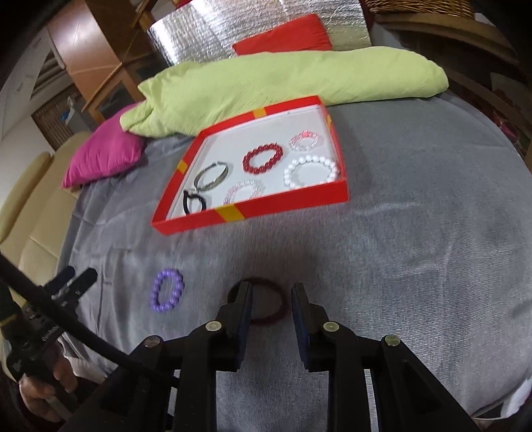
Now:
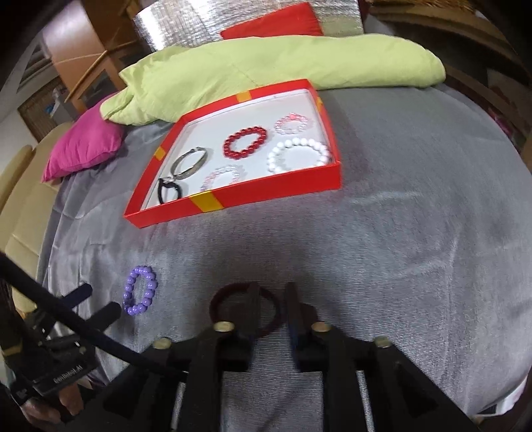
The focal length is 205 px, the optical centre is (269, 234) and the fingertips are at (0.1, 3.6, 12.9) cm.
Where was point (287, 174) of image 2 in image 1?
[301, 190]
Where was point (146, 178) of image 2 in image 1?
[170, 189]
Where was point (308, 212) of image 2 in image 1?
[319, 223]
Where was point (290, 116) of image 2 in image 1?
[303, 133]
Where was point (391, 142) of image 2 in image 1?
[394, 155]
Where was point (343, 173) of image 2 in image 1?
[350, 188]
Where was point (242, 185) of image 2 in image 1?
[262, 199]
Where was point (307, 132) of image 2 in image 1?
[318, 148]
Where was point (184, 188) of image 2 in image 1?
[207, 200]
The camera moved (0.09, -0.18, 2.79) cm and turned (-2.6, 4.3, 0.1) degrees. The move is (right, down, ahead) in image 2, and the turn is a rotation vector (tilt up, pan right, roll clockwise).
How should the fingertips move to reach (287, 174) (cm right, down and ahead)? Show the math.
In image 1: (301, 190)
Lens distortion: small
Without the rotation = (301, 190) rotated by (2.6, -4.3, -0.1) degrees = (286, 181)
Shift in y = 181 − 174 = 7 px, too small to triangulate
Depth by eye ≈ 16.2 cm
Right of the camera = (x − centre x) × depth / focal length = (287 − 269) × 16.2 / 205 = 1.4 cm
Down from the camera = (y − centre y) × depth / focal length = (174 − 234) × 16.2 / 205 = -4.7 cm
From the fingertips = (right, down, depth) − fingertips = (1.4, -4.7, 16.2) − (0.1, 3.6, 12.9) = (1.3, -8.3, 3.3) cm
Between the fingers? no
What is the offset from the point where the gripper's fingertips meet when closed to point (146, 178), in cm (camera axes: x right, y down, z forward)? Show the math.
In image 1: (170, 189)
Lens distortion: too large to triangulate
Depth by eye ≈ 26.7 cm
Right of the camera ≈ -19.1 cm
Down from the camera ≈ -8.7 cm
From the fingertips = (right, down, depth) − fingertips = (-19.1, -8.7, 26.7) − (0.1, 3.6, 12.9) = (-19.2, -12.3, 13.8) cm
Between the fingers? no
